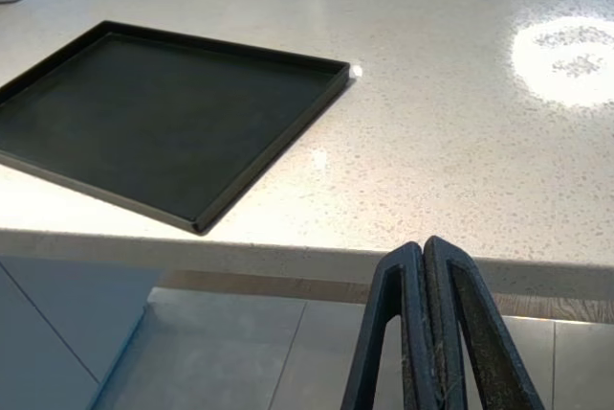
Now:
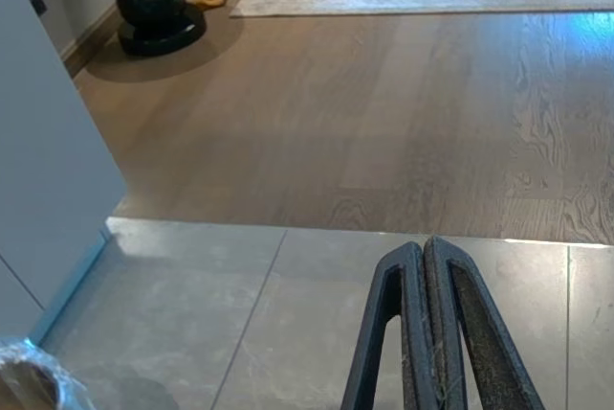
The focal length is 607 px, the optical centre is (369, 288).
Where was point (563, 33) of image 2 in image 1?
hidden
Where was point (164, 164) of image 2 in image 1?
hidden
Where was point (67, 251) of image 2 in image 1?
[117, 330]
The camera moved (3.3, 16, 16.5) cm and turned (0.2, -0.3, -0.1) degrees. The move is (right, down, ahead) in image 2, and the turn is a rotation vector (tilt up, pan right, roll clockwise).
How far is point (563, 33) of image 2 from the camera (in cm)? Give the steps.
In image 1: hidden, so can't triangulate
Depth by eye ≈ 165.7 cm
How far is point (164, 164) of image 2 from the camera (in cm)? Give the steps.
In image 1: hidden, so can't triangulate
Depth by eye ≈ 148.1 cm
